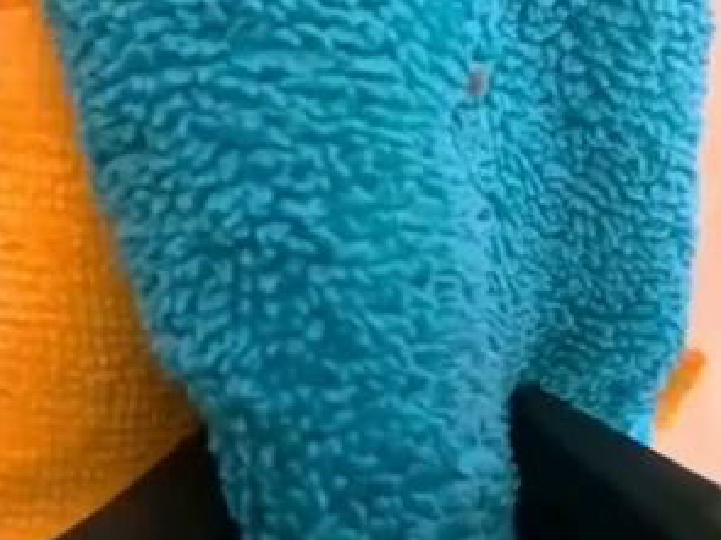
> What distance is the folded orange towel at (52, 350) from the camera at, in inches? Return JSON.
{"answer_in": 3.3}
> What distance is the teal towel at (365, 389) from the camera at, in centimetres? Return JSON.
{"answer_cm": 7.7}
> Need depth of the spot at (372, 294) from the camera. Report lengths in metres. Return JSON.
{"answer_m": 0.077}
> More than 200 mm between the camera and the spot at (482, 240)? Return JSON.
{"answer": false}
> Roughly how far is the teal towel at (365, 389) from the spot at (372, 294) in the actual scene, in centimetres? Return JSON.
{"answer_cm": 0.9}
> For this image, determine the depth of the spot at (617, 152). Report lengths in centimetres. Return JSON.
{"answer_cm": 10.4}
